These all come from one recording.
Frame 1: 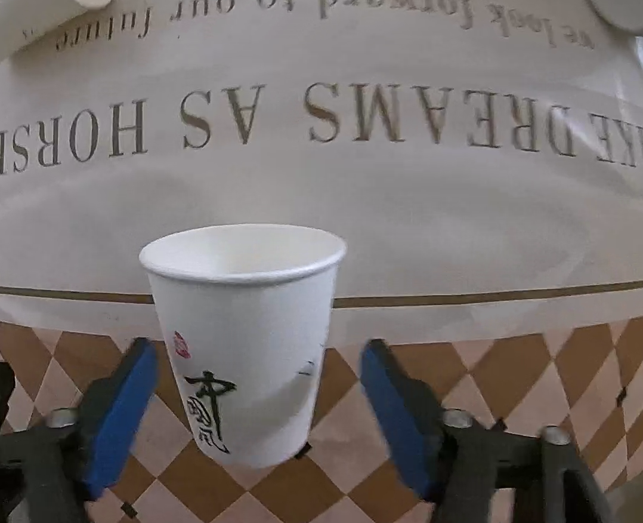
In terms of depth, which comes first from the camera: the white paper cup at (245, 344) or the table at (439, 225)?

the white paper cup

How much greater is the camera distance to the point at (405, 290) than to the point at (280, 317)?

64 millimeters

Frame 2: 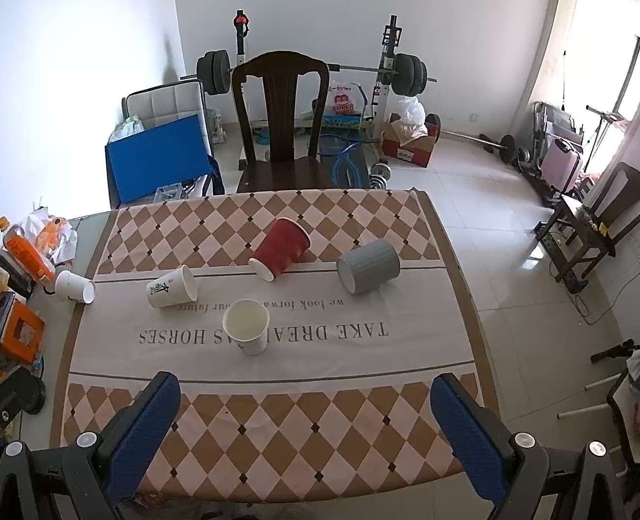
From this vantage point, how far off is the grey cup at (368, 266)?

542 millimeters

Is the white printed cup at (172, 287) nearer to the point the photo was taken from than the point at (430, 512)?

yes

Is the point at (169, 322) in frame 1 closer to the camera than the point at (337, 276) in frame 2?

yes

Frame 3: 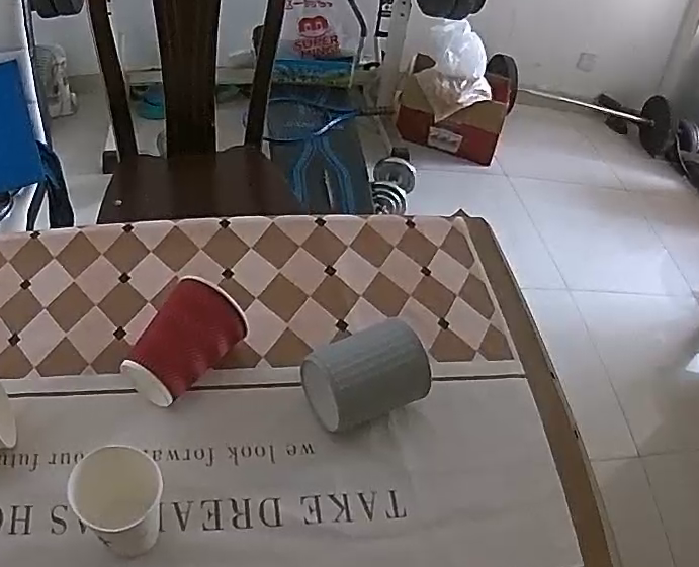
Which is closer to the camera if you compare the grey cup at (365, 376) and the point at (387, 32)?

the grey cup at (365, 376)

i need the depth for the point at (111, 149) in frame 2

1006 millimeters

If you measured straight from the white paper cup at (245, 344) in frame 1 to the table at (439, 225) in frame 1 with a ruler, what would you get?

107 millimeters

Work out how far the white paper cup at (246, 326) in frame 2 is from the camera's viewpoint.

468 millimeters

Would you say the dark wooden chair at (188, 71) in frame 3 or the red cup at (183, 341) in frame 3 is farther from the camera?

the dark wooden chair

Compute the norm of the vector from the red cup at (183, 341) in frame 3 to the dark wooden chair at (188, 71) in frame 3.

924 millimeters

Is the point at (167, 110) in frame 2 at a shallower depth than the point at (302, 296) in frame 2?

no

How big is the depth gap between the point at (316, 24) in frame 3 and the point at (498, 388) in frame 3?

1313 millimeters

